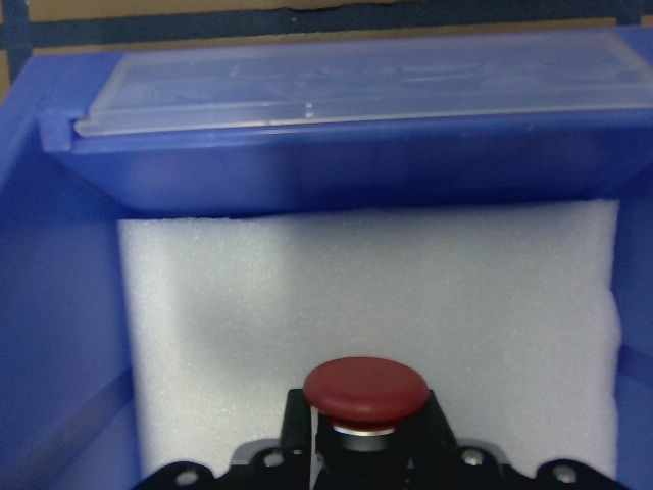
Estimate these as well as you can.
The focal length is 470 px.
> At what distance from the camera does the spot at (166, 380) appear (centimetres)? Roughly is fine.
17 centimetres
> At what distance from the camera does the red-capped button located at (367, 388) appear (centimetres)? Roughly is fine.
13 centimetres
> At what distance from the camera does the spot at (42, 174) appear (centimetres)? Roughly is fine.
12 centimetres
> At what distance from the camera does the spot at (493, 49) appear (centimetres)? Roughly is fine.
14 centimetres
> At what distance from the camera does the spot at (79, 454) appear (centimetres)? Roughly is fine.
13 centimetres
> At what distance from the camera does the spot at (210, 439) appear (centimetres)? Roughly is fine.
17 centimetres
